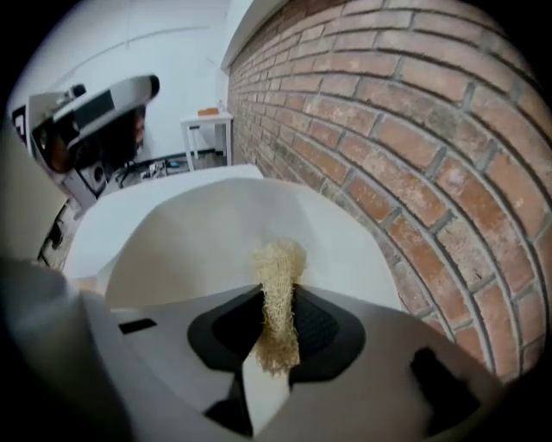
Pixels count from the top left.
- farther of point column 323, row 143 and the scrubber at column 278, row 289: point column 323, row 143
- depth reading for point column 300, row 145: 0.38 meters
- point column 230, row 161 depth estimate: 1.60 meters
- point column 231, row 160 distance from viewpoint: 1.58 meters
